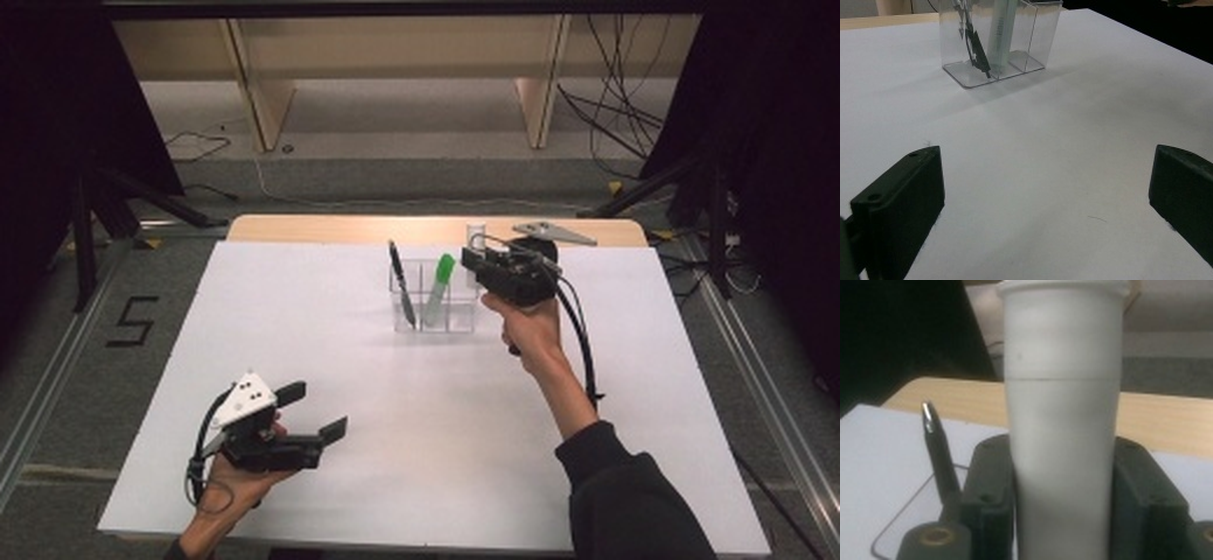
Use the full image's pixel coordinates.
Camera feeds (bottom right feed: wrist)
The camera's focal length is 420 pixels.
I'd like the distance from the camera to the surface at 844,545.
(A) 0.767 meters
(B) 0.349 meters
B
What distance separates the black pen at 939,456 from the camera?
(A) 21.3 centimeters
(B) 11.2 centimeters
A
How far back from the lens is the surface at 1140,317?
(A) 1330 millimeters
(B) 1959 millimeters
B
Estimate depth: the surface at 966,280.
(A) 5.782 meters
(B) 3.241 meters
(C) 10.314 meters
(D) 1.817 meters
D
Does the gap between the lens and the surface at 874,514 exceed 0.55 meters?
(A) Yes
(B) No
B
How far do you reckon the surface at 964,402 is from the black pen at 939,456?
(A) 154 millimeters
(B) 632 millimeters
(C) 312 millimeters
C
